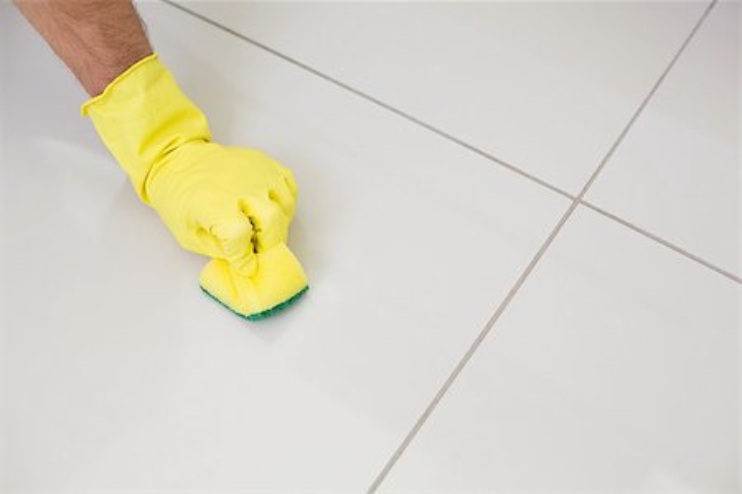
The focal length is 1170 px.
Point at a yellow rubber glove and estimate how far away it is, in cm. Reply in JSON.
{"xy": [205, 190], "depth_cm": 101.7}
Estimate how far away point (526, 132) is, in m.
1.163
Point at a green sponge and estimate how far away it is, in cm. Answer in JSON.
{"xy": [266, 312], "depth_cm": 100.8}
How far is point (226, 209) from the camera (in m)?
1.001
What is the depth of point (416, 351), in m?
1.017
